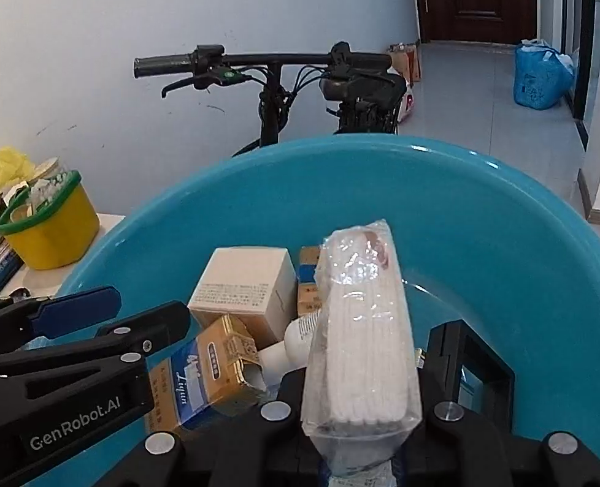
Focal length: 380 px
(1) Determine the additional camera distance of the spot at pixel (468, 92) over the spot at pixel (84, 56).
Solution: By about 158 centimeters.
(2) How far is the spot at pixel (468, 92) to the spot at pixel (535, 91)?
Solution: They're about 51 centimeters apart.
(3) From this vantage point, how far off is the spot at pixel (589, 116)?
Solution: I'd say 164 centimeters.
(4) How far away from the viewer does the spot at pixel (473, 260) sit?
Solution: About 23 centimeters.
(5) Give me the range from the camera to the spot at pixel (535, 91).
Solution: That's 186 centimeters.
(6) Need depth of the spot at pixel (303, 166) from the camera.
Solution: Maybe 29 centimeters.
